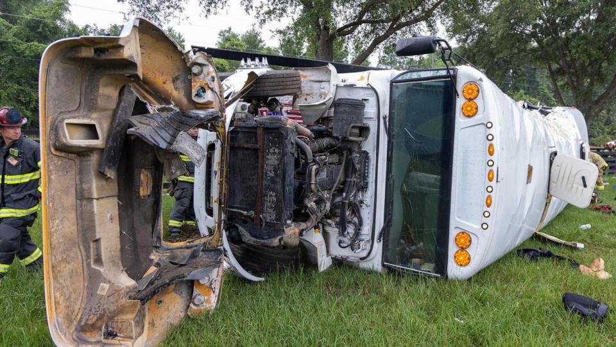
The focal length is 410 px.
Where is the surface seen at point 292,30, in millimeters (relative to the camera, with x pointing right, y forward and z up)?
(-486, 12586, 4416)

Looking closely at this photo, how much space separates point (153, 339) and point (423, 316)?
1.73m

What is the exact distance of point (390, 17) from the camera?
37.9 ft

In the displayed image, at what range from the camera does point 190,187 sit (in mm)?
5766

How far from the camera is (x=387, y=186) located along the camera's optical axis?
3.44 meters

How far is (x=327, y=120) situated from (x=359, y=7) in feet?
30.4

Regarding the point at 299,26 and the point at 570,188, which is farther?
the point at 299,26

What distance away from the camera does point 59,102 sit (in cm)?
206

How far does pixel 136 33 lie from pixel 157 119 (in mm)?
466

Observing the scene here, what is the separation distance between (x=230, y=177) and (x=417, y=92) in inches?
65.7

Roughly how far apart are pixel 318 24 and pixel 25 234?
9.71 meters

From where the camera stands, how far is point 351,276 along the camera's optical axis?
3.45 meters

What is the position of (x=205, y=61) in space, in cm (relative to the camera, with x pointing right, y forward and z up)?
(-66, 263, 72)

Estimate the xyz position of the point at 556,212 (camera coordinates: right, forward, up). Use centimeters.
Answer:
(367, 602, -57)

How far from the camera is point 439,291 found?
3109mm

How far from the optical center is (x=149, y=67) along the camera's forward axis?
2.37 m

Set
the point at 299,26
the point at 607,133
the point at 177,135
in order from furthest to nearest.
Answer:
the point at 607,133 > the point at 299,26 > the point at 177,135

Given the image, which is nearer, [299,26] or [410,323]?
[410,323]

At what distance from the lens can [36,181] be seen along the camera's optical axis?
379cm

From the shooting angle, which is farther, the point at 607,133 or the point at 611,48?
the point at 607,133

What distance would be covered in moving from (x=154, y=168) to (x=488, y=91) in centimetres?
247

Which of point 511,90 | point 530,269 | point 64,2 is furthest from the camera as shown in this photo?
point 64,2

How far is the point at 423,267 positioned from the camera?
3320 millimetres
